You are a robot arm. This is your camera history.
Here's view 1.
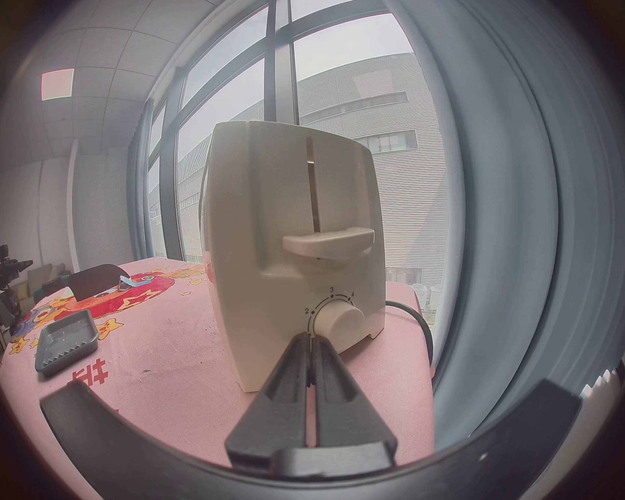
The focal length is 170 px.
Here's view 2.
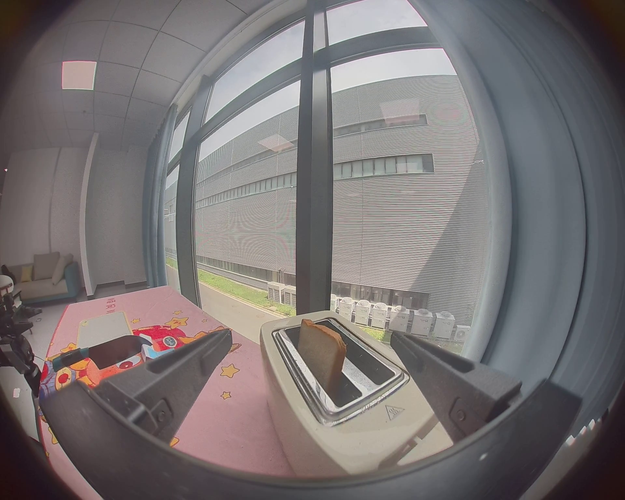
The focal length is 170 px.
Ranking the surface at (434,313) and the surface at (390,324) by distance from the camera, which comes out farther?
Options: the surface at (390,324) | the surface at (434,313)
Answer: the surface at (390,324)
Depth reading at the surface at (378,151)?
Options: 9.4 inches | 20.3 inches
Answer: 20.3 inches
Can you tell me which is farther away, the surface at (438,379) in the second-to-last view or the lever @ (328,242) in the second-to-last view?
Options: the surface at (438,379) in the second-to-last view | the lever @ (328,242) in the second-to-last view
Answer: the surface at (438,379) in the second-to-last view
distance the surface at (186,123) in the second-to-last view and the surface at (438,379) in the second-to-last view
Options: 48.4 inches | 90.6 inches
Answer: 90.6 inches
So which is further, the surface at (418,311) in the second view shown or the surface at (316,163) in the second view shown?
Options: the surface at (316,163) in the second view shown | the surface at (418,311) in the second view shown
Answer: the surface at (316,163) in the second view shown
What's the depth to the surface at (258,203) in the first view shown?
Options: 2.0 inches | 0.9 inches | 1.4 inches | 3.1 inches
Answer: 3.1 inches
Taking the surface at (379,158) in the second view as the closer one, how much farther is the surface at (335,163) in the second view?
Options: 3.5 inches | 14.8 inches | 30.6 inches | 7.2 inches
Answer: 3.5 inches
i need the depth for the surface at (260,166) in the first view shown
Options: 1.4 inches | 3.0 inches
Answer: 3.0 inches
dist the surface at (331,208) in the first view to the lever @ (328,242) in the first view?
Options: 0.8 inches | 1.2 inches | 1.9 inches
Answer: 1.2 inches
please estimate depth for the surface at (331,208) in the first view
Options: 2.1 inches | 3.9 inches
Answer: 3.9 inches
